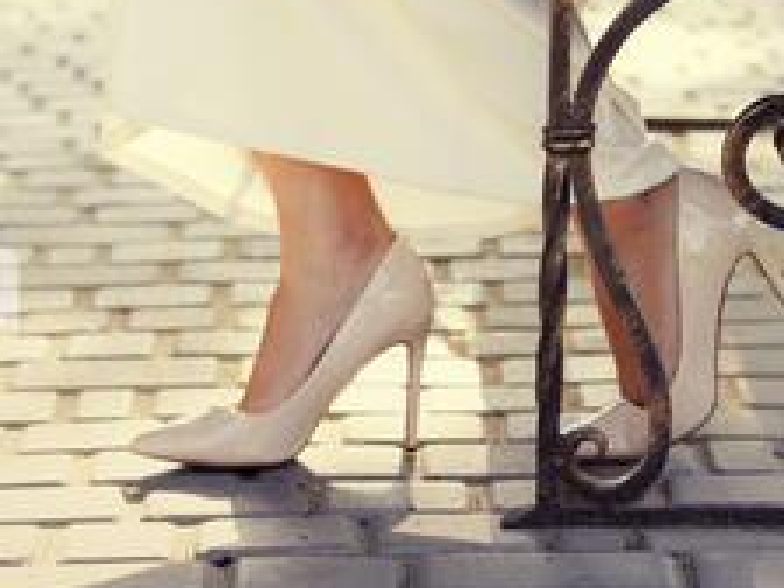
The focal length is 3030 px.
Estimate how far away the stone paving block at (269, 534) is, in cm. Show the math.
Edge pixels: (199, 541), (362, 530)
True size ≈ 21.0 cm
Apparent size = √((362 - 199)² + (541 - 530)²) = 163 px
Depth = focal length × true size / apparent size = 3030 × 21.0 / 163 = 390.4 cm
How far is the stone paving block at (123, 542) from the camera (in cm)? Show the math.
Edge pixels: (63, 545), (185, 539)
True size ≈ 15.6 cm
Apparent size = √((185 - 63)² + (545 - 539)²) = 122 px
Depth = focal length × true size / apparent size = 3030 × 15.6 / 122 = 387.4 cm
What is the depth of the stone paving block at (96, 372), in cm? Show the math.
Edge pixels: (0, 372), (211, 368)
True size ≈ 32.6 cm
Apparent size = √((211 - 0)² + (372 - 368)²) = 211 px
Depth = focal length × true size / apparent size = 3030 × 32.6 / 211 = 468.1 cm
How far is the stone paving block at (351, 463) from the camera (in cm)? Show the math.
Edge pixels: (297, 463), (406, 465)
True size ≈ 15.2 cm
Apparent size = √((406 - 297)² + (465 - 463)²) = 109 px
Depth = focal length × true size / apparent size = 3030 × 15.2 / 109 = 422.5 cm
